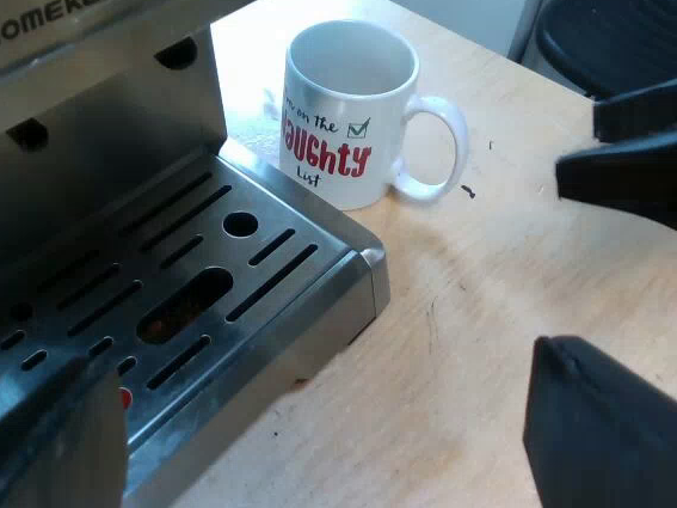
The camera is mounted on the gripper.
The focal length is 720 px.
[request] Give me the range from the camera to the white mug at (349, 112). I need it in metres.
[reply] Around 0.411 m
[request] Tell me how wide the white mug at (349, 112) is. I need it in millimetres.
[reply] Around 110 mm
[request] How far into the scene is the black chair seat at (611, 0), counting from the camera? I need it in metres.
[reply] Around 1.047 m
